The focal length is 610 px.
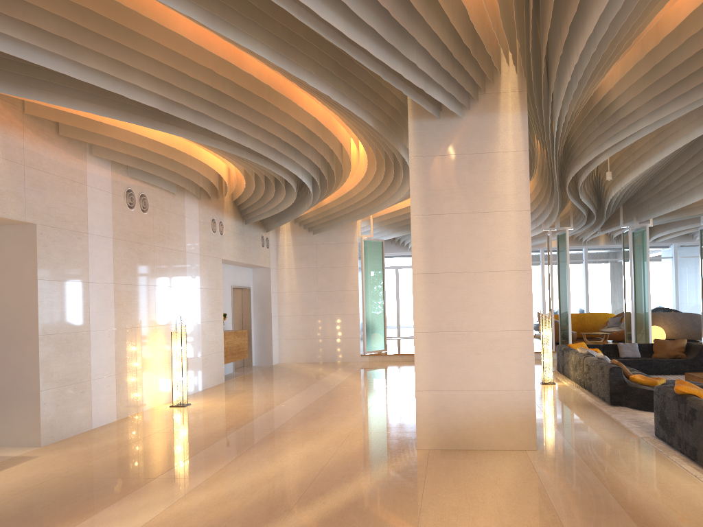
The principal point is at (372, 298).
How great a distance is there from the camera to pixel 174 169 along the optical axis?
967cm

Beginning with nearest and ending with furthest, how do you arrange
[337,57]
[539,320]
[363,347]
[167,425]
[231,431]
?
[337,57], [231,431], [167,425], [363,347], [539,320]

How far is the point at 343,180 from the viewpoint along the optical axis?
11.9m

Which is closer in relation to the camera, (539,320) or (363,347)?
(363,347)

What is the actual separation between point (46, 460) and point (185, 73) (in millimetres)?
4241

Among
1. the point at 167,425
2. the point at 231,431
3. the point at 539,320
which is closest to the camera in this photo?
the point at 231,431

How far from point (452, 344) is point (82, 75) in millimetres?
4252

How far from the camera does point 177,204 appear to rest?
10791mm

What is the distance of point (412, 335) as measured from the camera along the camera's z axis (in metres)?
23.8

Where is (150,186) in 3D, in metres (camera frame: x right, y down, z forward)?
(-3.59, -1.80, 9.84)

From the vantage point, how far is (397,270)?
23828 millimetres

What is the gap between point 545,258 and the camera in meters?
23.1

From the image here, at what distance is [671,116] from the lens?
6.72m

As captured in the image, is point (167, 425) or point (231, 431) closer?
point (231, 431)

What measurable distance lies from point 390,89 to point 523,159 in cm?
159

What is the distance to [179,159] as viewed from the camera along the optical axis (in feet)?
30.9

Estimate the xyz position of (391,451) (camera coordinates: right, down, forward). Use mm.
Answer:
(201, 1618, 6425)

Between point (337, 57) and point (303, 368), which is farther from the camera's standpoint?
point (303, 368)

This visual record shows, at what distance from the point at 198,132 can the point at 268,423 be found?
3824mm

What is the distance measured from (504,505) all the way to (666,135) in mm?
5786

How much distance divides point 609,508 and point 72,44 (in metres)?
5.51

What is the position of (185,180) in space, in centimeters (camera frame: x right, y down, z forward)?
(-327, -207, 1065)

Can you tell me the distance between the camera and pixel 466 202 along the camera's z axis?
253 inches
